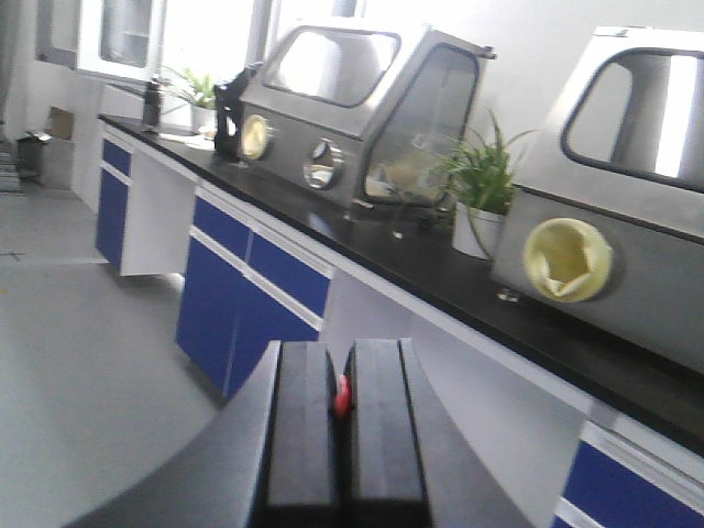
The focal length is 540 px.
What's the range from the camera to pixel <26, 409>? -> 1.612 meters or so.
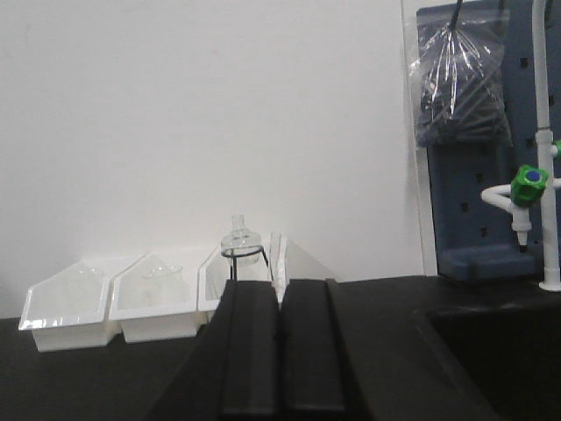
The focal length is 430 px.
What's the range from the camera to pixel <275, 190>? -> 0.941 meters or so.
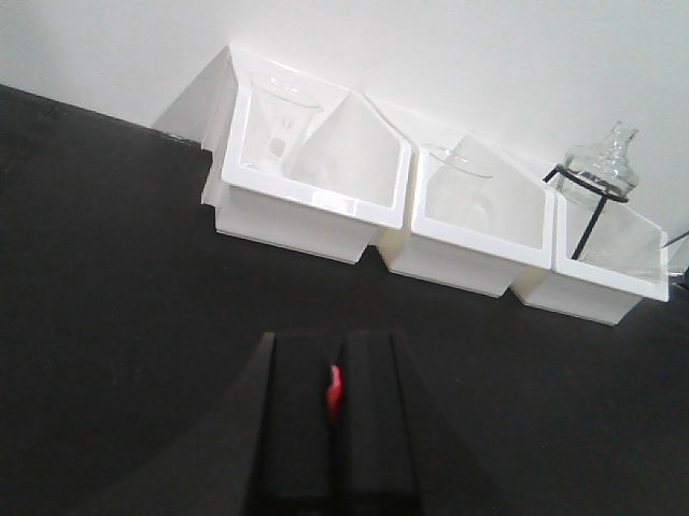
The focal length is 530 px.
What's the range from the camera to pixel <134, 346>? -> 0.288 meters or so.
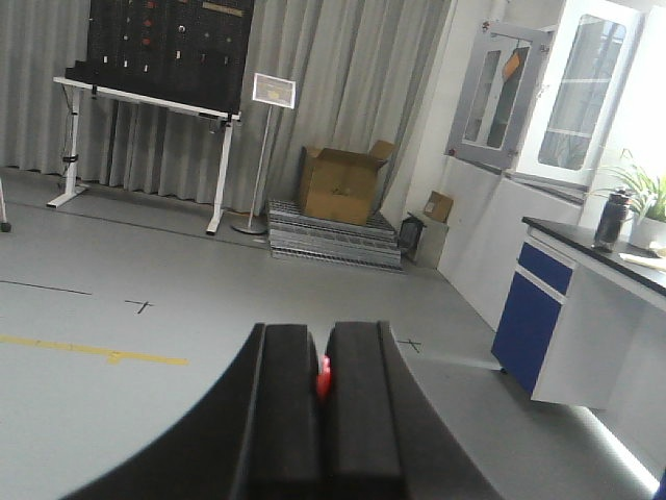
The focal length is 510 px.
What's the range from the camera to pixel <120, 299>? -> 2.369 meters or so.
